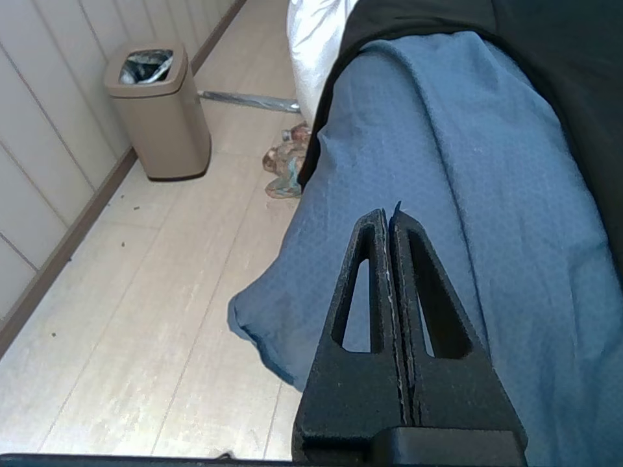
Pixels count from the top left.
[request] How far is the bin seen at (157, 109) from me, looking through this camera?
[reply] approx. 42.7 in
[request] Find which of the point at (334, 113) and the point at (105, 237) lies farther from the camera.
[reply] the point at (105, 237)
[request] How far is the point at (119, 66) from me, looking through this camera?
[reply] approx. 43.8 in
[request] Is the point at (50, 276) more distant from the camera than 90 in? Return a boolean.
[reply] false
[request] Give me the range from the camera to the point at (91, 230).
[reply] approx. 45.6 in
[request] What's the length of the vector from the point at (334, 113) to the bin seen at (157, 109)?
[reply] approx. 28.3 in
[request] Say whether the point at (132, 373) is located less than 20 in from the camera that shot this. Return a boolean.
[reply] false
